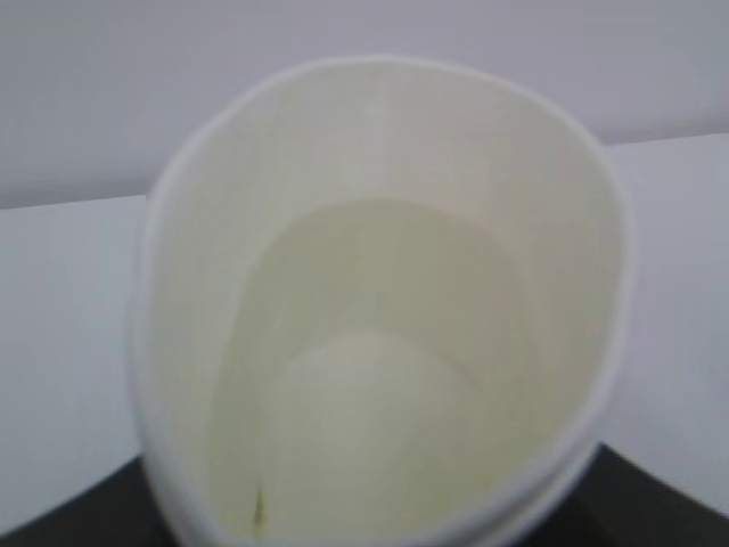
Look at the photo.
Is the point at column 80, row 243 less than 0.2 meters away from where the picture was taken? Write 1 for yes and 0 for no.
0
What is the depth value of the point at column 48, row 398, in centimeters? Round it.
Maybe 25 centimeters.
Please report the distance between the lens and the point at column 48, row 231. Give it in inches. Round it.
13 inches from the camera.
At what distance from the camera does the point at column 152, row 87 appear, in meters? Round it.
Looks like 0.35 meters.
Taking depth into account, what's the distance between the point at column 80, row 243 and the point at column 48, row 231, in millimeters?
Looks like 26 millimeters.
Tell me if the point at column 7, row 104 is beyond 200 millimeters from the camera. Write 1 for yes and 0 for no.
1
